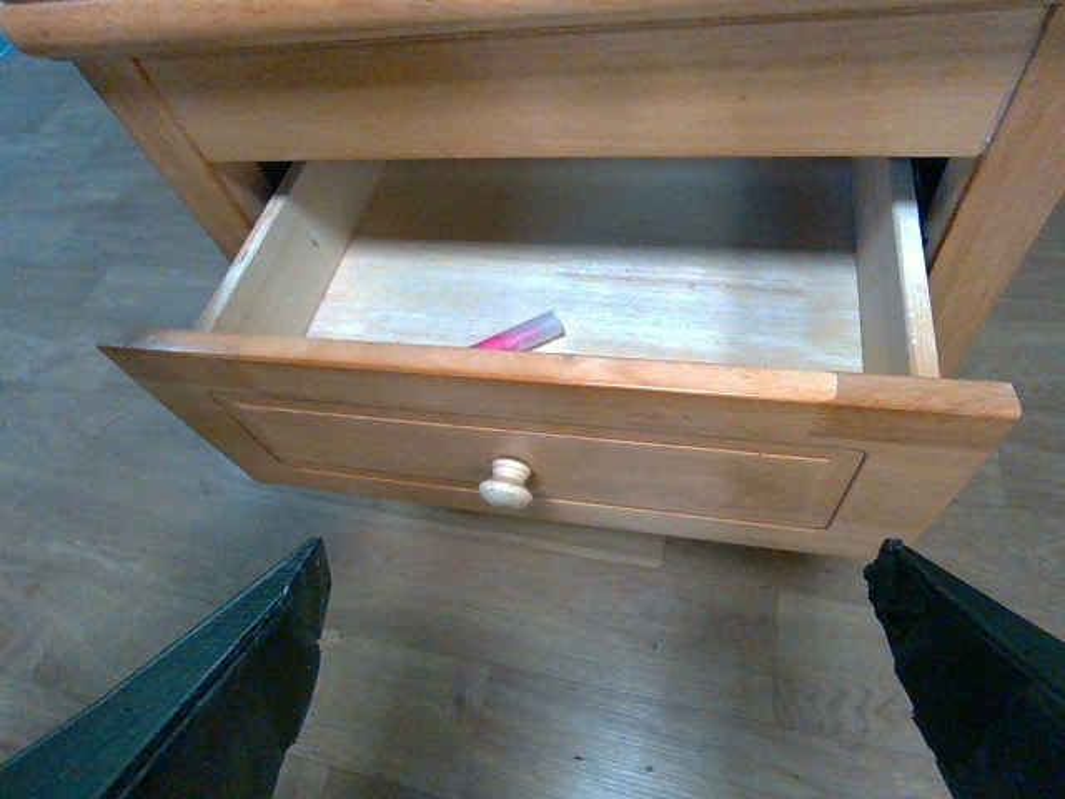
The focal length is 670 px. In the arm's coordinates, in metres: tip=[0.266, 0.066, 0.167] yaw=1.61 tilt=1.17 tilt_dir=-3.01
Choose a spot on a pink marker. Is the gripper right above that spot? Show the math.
Pink marker: at (520, 333)
Spot straight below the gripper: below the image
Error right in the image ≈ -0.052 m
Error up in the image ≈ 0.219 m
Image right, in the arm's axes = (cos(yaw), sin(yaw)) = (cos(1.61), sin(1.61)) = (-0.039, 0.999)
Image up, in the arm's axes = (-sin(yaw), cos(yaw)) = (-0.999, -0.039)
Move = error right × image right + error up × image up = -0.052 × (-0.039, 0.999) + 0.219 × (-0.999, -0.039) = (-0.217, -0.060) m
Goal = tip + move = (0.266, 0.066) + (-0.217, -0.060) = (0.049, 0.006) m
Length of the move = √((-0.217)² + (-0.060)²) = 0.225 m
Lined up (within 0.02 m)? 0.225 ≥ 0.02, so no
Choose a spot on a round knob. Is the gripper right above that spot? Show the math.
Round knob: at (508, 483)
Spot straight below the gripper: below the image
Error right in the image ≈ -0.050 m
Error up in the image ≈ 0.106 m
Image right, in the arm's axes = (cos(yaw), sin(yaw)) = (cos(1.61), sin(1.61)) = (-0.039, 0.999)
Image up, in the arm's axes = (-sin(yaw), cos(yaw)) = (-0.999, -0.039)
Move = error right × image right + error up × image up = -0.050 × (-0.039, 0.999) + 0.106 × (-0.999, -0.039) = (-0.104, -0.054) m
Goal = tip + move = (0.266, 0.066) + (-0.104, -0.054) = (0.162, 0.012) m
Length of the move = √((-0.104)² + (-0.054)²) = 0.117 m
Lined up (within 0.02 m)? 0.117 ≥ 0.02, so no
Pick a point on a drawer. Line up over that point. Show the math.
Drawer: at (549, 436)
Spot straight below the gripper: below the image
Error right in the image ≈ -0.028 m
Error up in the image ≈ 0.113 m
Image right, in the arm's axes = (cos(yaw), sin(yaw)) = (cos(1.61), sin(1.61)) = (-0.039, 0.999)
Image up, in the arm's axes = (-sin(yaw), cos(yaw)) = (-0.999, -0.039)
Move = error right × image right + error up × image up = -0.028 × (-0.039, 0.999) + 0.113 × (-0.999, -0.039) = (-0.112, -0.032) m
Goal = tip + move = (0.266, 0.066) + (-0.112, -0.032) = (0.154, 0.034) m
Length of the move = √((-0.112)² + (-0.032)²) = 0.116 m
Lined up before moving (within 0.02 m)? 0.116 ≥ 0.02, so no
